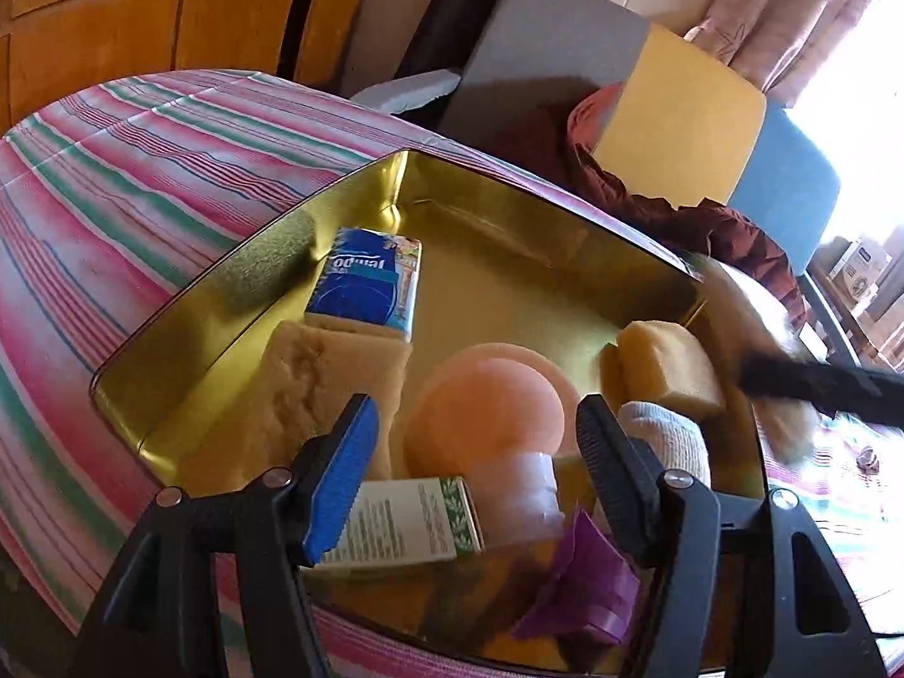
the purple scrap seen at (580,583) is the destination; in depth from the camera, the dark red garment seen at (708,232) goes closer
If the gold tin tray seen at (184,360) were picked up and set down at the dark red garment seen at (708,232), it would have traveled across the image to the right.
For the white-and-green box seen at (409,519) to get to the dark red garment seen at (708,232), it must be dragged across the image to the right.
toward the white roll seen at (666,440), the camera-relative depth direction for the purple scrap seen at (580,583): farther
Moving the purple scrap seen at (580,583) over to the gold tin tray seen at (184,360) requires a horizontal shift in the frame to the left.
Compared with the blue tissue pack seen at (363,285), the purple scrap seen at (580,583) is, in distance from the camera, closer.
toward the gold tin tray seen at (184,360), the camera-relative depth direction for the dark red garment seen at (708,232): closer
